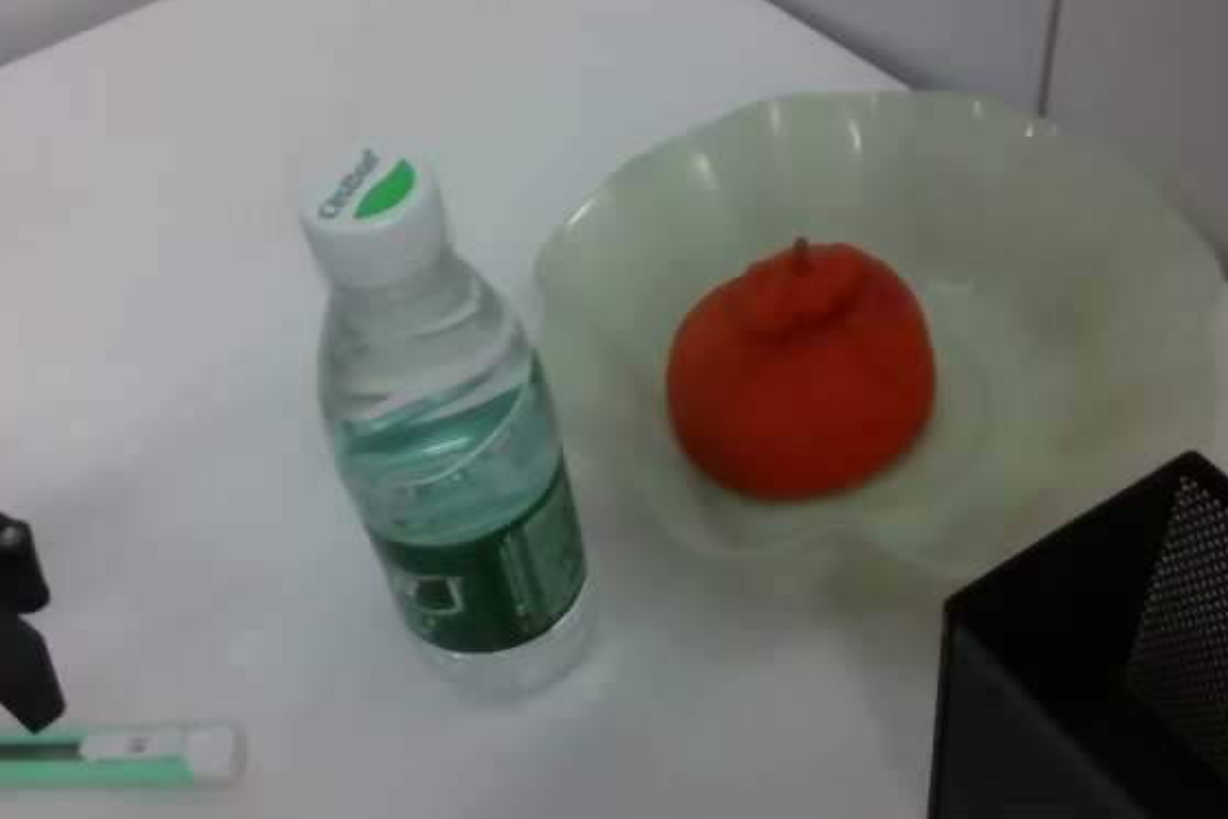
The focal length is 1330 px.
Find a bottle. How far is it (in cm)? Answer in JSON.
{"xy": [454, 496], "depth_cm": 34.1}
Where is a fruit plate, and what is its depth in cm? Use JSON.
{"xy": [1112, 230], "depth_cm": 45.1}
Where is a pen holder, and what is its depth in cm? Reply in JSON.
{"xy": [1112, 734], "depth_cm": 37.0}
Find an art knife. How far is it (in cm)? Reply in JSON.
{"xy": [53, 751], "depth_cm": 40.3}
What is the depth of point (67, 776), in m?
0.403
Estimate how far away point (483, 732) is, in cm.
40.5
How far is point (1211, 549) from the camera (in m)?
0.313
